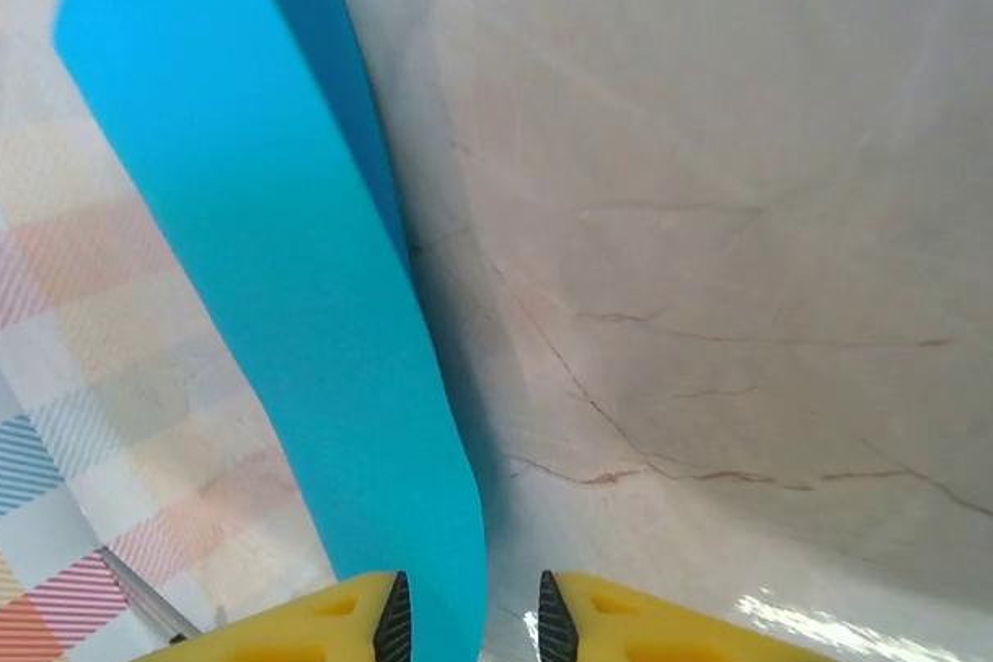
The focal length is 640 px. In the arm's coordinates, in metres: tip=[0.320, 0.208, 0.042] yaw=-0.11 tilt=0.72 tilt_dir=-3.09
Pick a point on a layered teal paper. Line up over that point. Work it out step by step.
Layered teal paper: pixel (194, 75)
Spot straight below the gripper: (597, 480)
Offset right in the image ≈ -0.098 m
Offset up in the image ≈ 0.061 m
Image right, in the arm's axes = (cos(yaw), sin(yaw)) = (cos(-0.11), sin(-0.11)) = (0.994, -0.110)
Image up, in the arm's axes = (-sin(yaw), cos(yaw)) = (0.110, 0.994)
Move = offset right × image right + offset up × image up = -0.098 × (0.994, -0.110) + 0.061 × (0.110, 0.994) = (-0.091, 0.071) m
Goal = tip + move = (0.320, 0.208) + (-0.091, 0.071) = (0.229, 0.279) m
Length of the move = √((-0.091)² + 0.071²) = 0.115 m
Lined up to begin with (within 0.02 m)? 0.115 ≥ 0.02, so no
